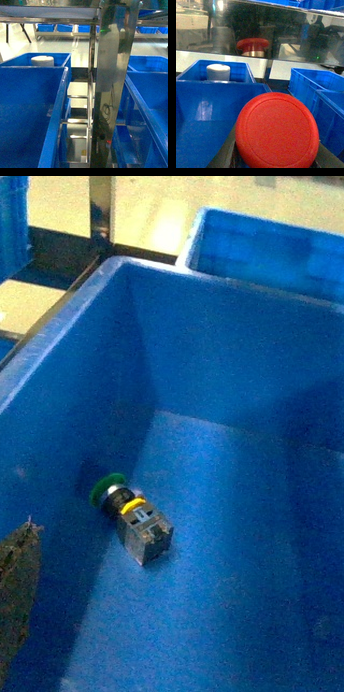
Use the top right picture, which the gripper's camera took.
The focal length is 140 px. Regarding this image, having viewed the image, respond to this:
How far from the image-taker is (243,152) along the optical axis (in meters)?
0.060

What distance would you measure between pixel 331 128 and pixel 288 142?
0.523 m

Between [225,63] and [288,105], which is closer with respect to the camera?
[288,105]

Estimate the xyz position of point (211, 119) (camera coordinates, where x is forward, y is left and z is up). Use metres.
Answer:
(0.568, 0.200, -0.145)

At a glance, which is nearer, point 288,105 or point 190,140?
point 288,105

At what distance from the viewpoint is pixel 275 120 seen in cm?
6.5

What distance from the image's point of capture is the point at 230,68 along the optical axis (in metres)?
0.949

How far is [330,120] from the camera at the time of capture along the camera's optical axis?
0.513 meters

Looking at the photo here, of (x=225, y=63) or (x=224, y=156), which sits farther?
(x=225, y=63)

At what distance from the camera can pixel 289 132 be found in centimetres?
6.3

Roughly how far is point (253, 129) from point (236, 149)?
0.012 m

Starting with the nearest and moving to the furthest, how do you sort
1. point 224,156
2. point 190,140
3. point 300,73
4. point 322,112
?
1. point 224,156
2. point 190,140
3. point 322,112
4. point 300,73

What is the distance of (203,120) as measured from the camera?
0.560 meters

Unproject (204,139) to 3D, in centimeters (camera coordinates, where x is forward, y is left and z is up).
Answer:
(47.4, 19.4, -19.4)

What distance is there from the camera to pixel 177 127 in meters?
0.495

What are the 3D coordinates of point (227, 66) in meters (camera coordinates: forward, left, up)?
(0.899, 0.211, 0.114)

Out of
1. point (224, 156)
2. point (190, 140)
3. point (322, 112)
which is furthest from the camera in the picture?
point (322, 112)

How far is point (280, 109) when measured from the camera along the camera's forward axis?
67mm

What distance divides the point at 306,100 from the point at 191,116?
1.953 feet

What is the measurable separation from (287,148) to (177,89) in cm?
53.2

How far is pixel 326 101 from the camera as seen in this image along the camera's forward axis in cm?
52.7
